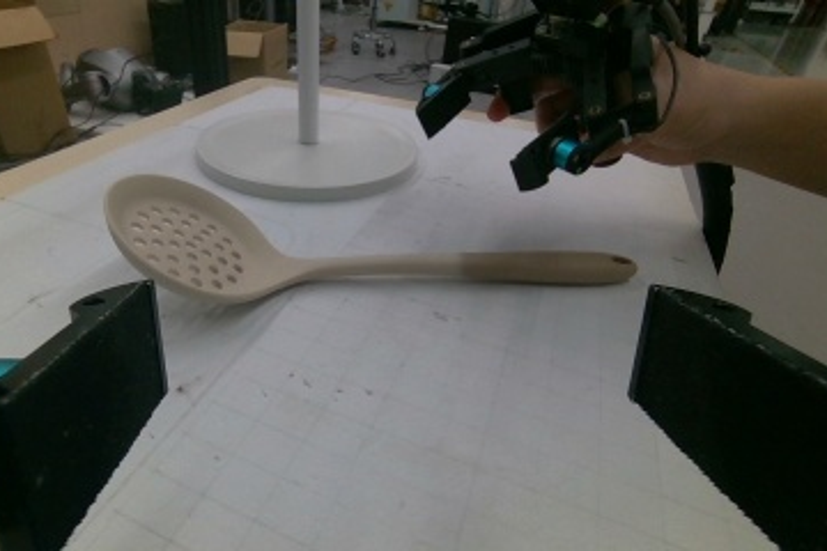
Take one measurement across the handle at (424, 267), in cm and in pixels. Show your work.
Actual size ~ 21.4 cm
Edges: (306, 267), (635, 267)
Size in the image = 635 - 306 = 329 px
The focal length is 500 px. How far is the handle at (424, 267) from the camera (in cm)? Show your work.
Distance = focal length * actual size / size in the image = 500 * 21.4 / 329 = 32.5 cm
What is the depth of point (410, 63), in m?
3.646
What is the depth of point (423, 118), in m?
0.329
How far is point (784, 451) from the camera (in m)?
0.064
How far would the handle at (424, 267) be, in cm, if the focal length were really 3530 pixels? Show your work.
Distance = focal length * actual size / size in the image = 3530 * 21.4 / 329 = 229.6 cm
